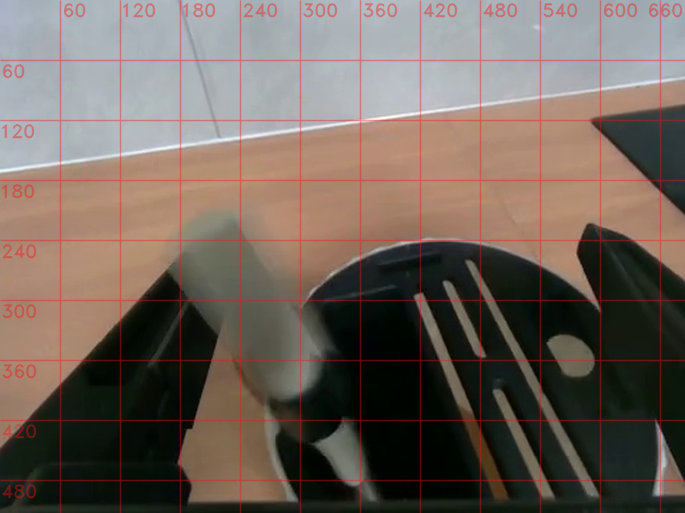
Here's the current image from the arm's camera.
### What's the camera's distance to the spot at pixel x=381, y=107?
approx. 0.616 m

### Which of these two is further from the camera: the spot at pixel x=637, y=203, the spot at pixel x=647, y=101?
the spot at pixel x=647, y=101

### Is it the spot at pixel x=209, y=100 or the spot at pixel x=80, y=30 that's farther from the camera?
the spot at pixel x=209, y=100

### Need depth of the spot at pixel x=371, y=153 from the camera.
approx. 0.557 m

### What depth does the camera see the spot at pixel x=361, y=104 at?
approx. 0.608 m

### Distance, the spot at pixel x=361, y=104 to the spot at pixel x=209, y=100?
approx. 0.189 m

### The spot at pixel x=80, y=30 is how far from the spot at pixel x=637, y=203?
approx. 0.606 m

